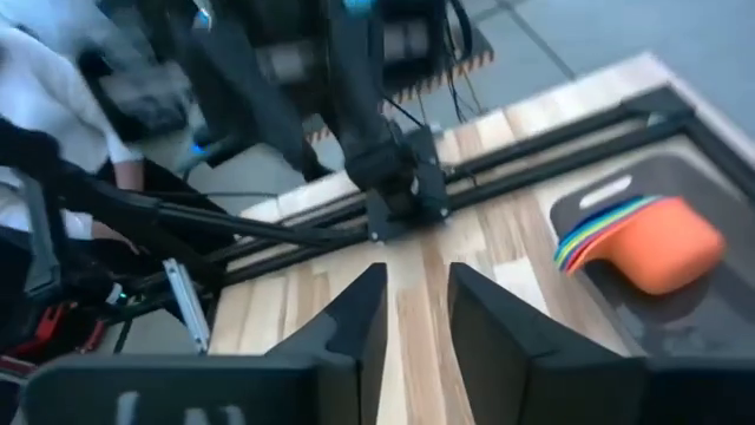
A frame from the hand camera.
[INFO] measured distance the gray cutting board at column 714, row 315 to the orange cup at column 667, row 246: 9 cm
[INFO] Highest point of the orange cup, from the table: 9 cm
